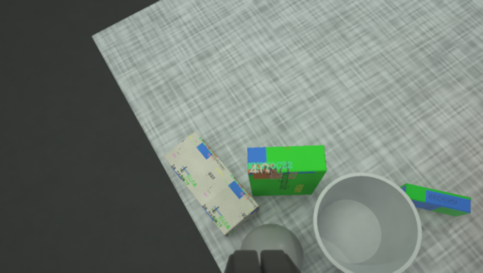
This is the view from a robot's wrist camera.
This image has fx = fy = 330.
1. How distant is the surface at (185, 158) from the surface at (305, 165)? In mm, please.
129
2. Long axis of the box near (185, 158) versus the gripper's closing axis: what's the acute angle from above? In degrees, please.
51
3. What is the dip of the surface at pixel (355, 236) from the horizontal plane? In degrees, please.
0
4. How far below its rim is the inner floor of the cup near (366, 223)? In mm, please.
58
